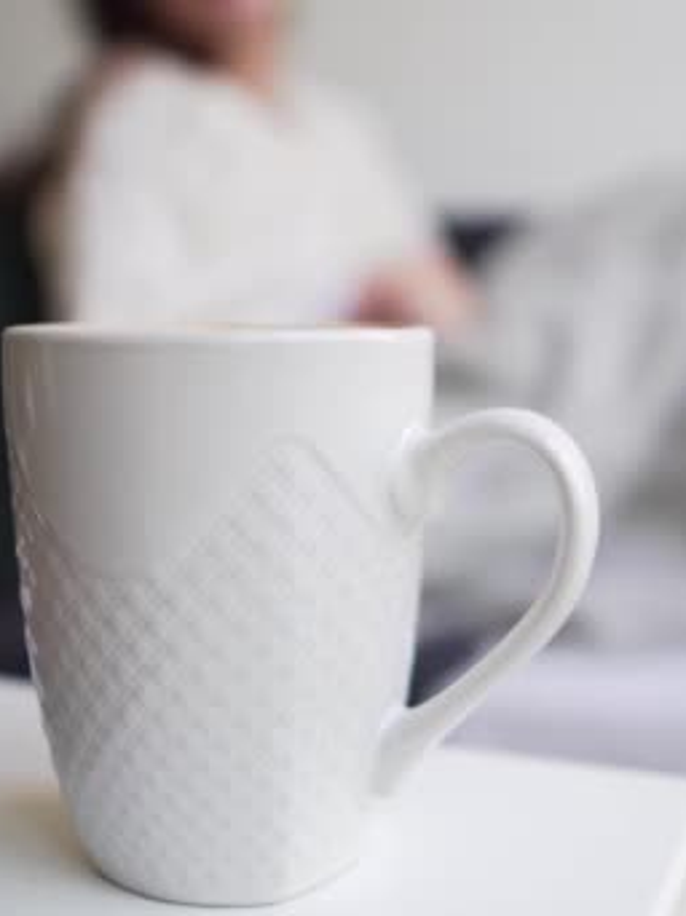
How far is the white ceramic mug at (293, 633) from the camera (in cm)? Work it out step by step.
Edges: (16, 555), (596, 555)
Real span: about 13.5 cm
Apparent span = 596 - 16 = 580 px
Focal length: about 1250 px
Distance from the camera = focal length * real span / apparent span = 1250 * 13.5 / 580 = 29.1 cm
